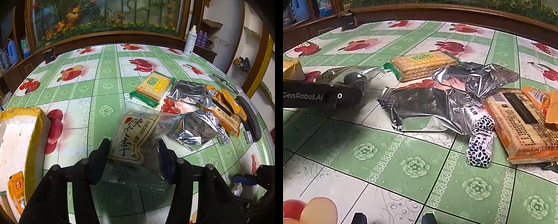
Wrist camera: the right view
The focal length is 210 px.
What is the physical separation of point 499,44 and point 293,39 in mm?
1615

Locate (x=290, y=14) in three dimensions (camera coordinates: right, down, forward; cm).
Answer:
(-104.7, -93.8, 139.5)

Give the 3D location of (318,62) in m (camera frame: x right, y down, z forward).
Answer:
(-0.206, -0.115, 0.388)

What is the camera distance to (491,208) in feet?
0.423

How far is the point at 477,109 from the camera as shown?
0.199 m

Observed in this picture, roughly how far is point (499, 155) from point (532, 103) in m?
0.076

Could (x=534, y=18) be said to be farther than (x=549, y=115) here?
Yes

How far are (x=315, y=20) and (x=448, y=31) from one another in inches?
51.29

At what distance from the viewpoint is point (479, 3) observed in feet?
3.587

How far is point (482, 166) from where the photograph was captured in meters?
0.160

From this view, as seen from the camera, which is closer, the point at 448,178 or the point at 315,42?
the point at 448,178

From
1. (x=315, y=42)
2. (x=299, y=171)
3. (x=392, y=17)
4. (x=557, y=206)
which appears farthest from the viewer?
(x=392, y=17)

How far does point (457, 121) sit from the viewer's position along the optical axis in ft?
0.579

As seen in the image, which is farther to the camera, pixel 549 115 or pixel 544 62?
pixel 544 62

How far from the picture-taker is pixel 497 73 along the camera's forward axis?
22.1cm

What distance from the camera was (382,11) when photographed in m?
1.253

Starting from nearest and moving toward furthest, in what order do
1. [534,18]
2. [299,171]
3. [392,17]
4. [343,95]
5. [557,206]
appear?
[557,206]
[299,171]
[343,95]
[534,18]
[392,17]

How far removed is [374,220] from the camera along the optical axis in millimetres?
122

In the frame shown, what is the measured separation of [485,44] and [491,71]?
23.7 cm

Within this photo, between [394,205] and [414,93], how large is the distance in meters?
0.113

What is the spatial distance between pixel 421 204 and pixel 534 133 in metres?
0.110

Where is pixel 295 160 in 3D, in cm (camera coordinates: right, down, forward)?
(-12.1, 4.2, 17.0)

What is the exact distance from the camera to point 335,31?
0.633 meters
